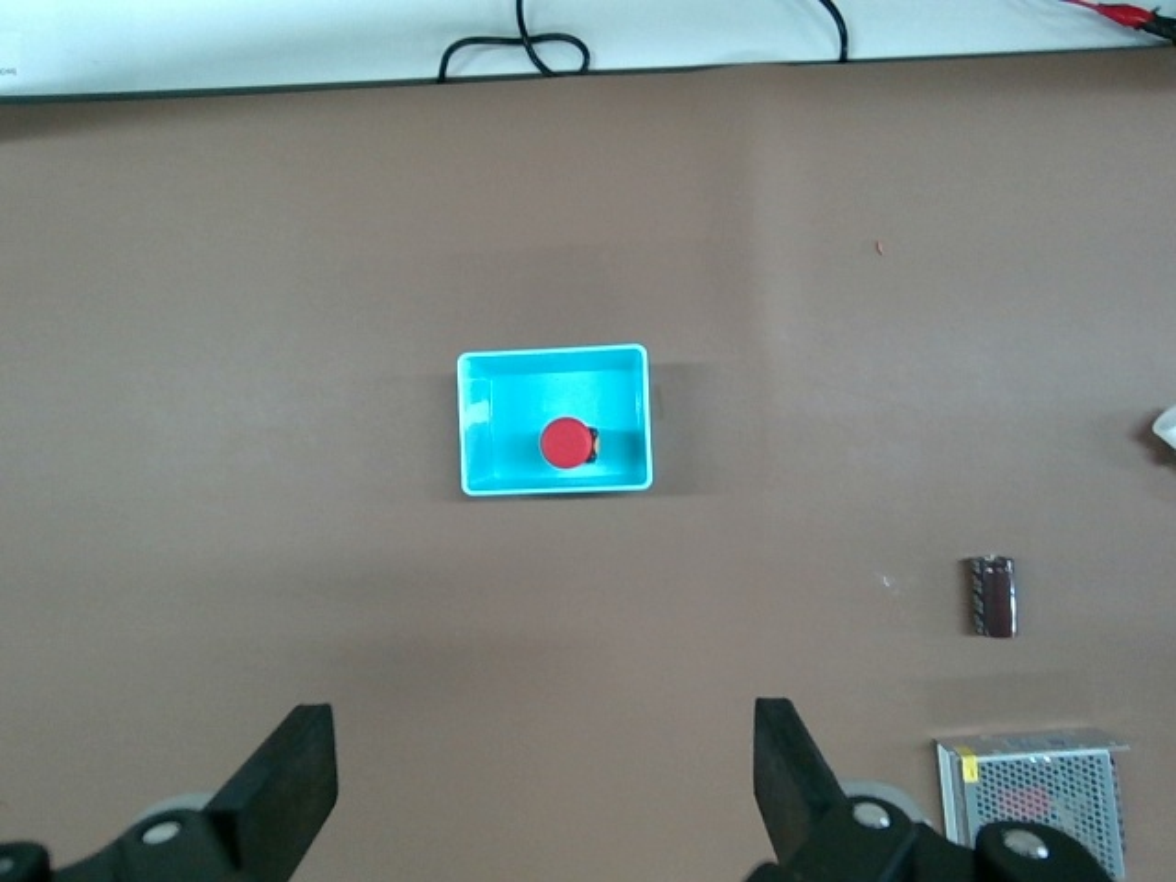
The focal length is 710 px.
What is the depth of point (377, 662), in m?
0.613
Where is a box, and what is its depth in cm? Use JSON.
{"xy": [484, 423], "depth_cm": 59.1}
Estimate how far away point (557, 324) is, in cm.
60.5
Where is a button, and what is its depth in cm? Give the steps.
Position in the image: (565, 443)
Edges: (539, 442), (598, 442)
Size in pixels = 598 − 539 = 59 px
Actual size ≈ 4.3 cm
Distance = focal length × actual size ÷ size in pixels = 710 × 4.3 ÷ 59 = 51.7 cm
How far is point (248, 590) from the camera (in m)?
0.623
